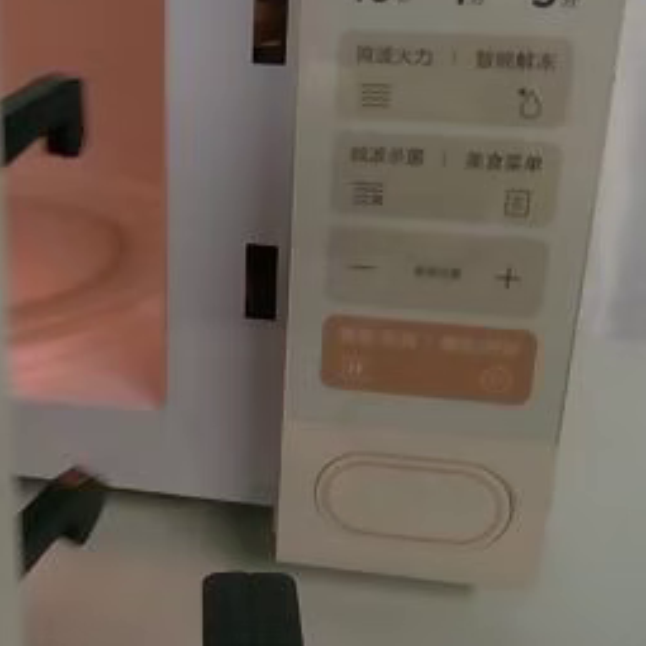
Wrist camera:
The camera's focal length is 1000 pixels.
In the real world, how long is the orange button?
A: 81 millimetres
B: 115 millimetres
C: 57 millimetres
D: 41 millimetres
C
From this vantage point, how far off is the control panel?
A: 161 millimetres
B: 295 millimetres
B
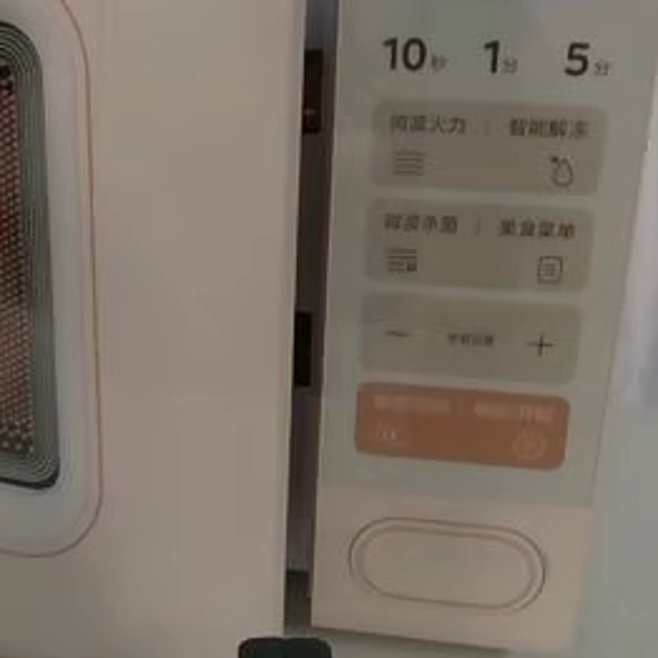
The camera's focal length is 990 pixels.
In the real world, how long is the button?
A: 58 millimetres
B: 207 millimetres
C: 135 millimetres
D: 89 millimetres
A
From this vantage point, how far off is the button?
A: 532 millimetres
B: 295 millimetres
B
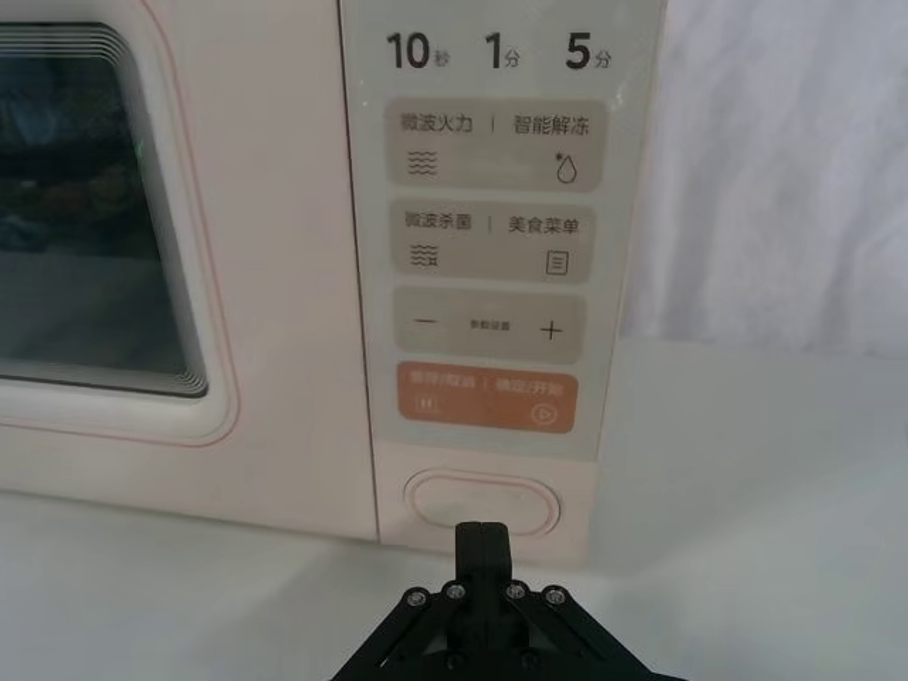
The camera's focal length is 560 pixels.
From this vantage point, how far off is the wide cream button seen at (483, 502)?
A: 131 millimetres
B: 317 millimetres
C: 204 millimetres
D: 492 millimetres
C
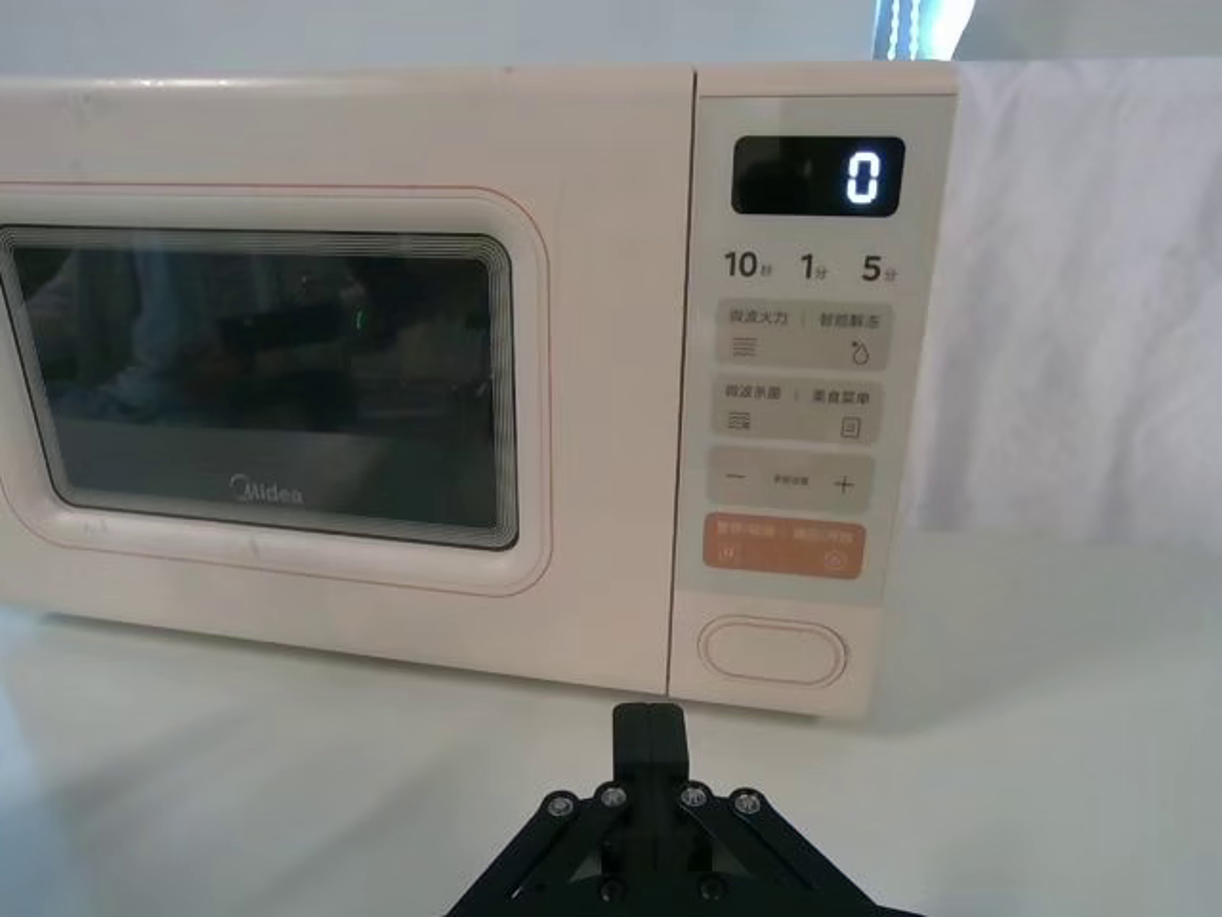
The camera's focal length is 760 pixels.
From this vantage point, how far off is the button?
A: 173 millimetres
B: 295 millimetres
B
